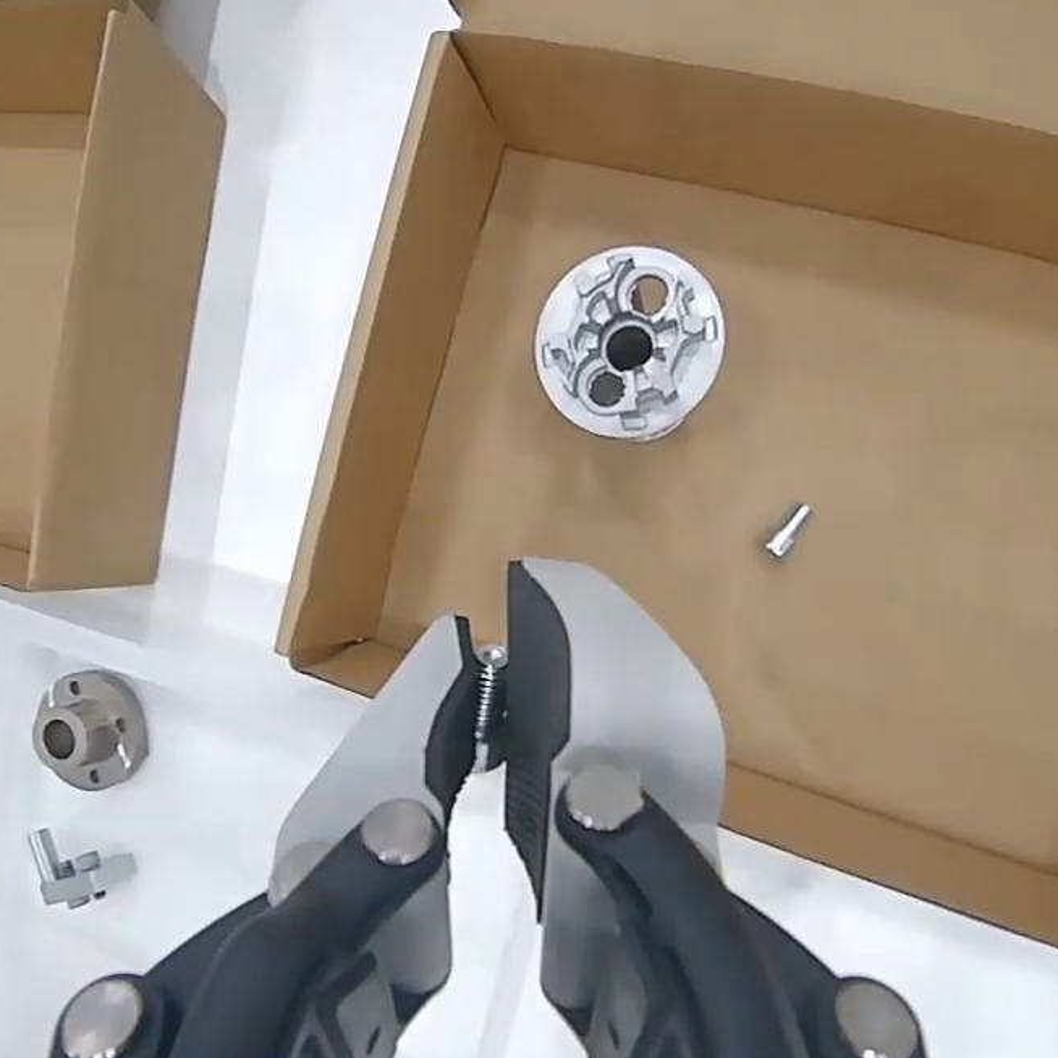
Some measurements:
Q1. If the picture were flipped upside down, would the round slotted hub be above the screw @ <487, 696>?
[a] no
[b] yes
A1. a

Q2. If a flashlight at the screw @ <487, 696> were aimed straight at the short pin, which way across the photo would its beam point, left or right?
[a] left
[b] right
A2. b

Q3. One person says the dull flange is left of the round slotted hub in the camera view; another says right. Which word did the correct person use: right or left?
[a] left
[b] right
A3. a

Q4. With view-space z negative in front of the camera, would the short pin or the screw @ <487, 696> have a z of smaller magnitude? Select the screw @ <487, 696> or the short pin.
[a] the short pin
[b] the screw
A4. b

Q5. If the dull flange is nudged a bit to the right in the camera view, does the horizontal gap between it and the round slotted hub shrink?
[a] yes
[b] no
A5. a

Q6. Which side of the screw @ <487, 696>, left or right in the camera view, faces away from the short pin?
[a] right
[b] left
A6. b

